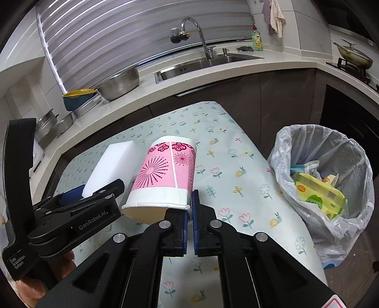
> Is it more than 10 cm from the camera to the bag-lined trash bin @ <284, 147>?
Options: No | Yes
Yes
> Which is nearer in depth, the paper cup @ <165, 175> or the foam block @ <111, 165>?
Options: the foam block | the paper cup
the paper cup
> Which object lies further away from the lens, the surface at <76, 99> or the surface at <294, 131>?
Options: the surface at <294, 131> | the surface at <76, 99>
the surface at <76, 99>
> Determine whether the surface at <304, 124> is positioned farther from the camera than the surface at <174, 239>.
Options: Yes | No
Yes
